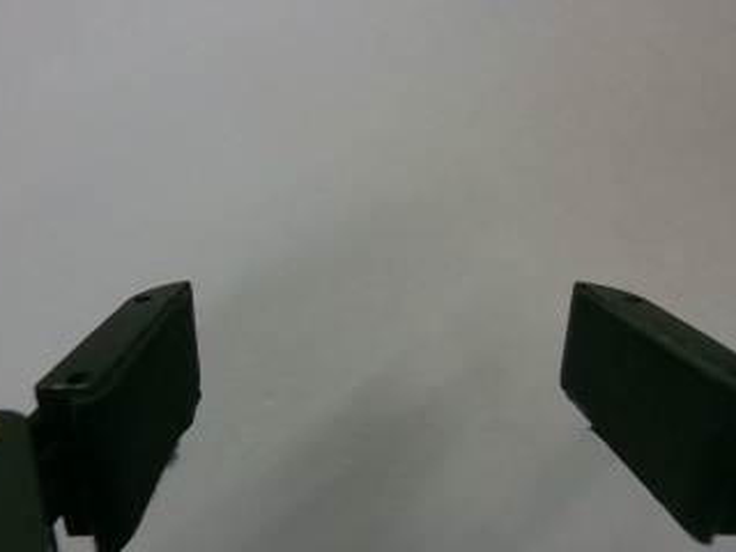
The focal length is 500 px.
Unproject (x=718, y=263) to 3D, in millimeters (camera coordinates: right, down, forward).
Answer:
(108, -4, 158)

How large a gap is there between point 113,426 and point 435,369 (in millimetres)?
97

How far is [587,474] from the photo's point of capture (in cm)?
12.9

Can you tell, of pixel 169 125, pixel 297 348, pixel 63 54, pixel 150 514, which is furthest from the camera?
pixel 63 54

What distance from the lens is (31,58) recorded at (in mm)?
246

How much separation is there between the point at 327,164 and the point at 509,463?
12.1cm

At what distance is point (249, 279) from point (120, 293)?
0.150ft

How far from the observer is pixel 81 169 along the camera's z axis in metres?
0.199

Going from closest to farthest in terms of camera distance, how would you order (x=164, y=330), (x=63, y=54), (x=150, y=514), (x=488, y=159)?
1. (x=164, y=330)
2. (x=150, y=514)
3. (x=488, y=159)
4. (x=63, y=54)

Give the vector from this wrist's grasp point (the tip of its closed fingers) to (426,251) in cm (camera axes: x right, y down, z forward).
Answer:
(1.5, -1.4, 5.3)

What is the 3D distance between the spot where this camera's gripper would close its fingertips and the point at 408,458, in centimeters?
4.7

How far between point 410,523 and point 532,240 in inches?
3.73

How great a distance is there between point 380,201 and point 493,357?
2.67 inches

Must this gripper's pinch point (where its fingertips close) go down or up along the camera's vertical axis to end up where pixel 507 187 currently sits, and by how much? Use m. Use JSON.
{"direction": "up", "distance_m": 0.038}

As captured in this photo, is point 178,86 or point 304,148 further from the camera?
point 178,86

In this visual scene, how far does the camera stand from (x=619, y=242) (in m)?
0.164

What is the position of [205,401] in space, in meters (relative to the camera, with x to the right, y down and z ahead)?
(-0.048, 0.037, 0.143)

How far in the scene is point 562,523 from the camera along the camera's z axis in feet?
0.405

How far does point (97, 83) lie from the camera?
0.230m

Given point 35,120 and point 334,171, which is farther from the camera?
point 35,120

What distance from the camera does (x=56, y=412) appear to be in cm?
6.3

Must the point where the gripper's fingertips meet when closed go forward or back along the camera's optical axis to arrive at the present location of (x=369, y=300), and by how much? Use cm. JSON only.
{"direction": "forward", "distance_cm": 4.5}

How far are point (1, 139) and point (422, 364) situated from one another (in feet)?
0.694

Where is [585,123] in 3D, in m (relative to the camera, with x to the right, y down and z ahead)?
(0.084, -0.059, 0.196)

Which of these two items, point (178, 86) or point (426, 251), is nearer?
point (426, 251)

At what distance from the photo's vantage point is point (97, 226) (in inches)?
7.17

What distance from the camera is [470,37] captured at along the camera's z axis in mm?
232
